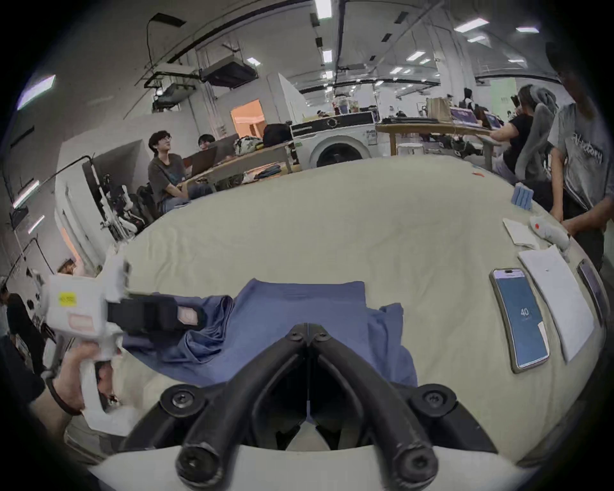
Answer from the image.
Question: Tell me by how much the point at column 365, row 179 is farther from the camera than the point at column 433, row 362. (in centimetres) No need to be exact.
Answer: 47cm

Question: Tell me by how much the point at column 250, row 258 is farther from the camera than the point at column 294, row 313. (in centimetres) No need to be exact.
Answer: 15cm

Question: Tell me by how much the point at column 232, row 120 is farther from the camera than the point at column 428, row 207. (in centimetres) No need to be exact.
Answer: 459cm

Question: If I'm looking through this camera, how far away is the point at column 321, row 87? (in centimetres) No need to be exact.
Answer: 565cm

Question: What's the straight distance from the point at column 321, row 87 over to the point at column 428, row 207? (in centimetres) No need to be exact.
Answer: 837cm

